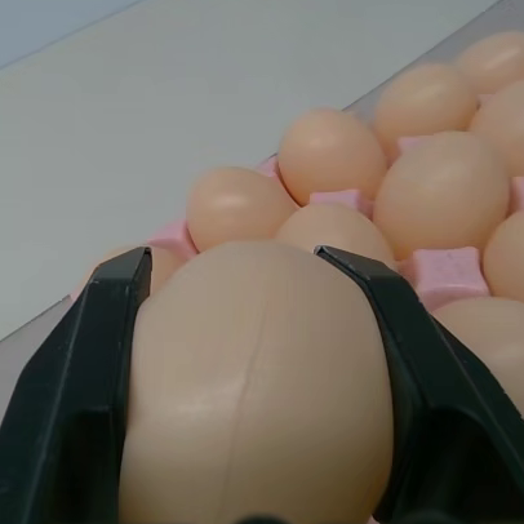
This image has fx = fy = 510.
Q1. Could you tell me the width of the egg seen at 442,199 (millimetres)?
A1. 41 millimetres

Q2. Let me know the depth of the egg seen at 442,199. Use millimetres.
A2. 154 millimetres

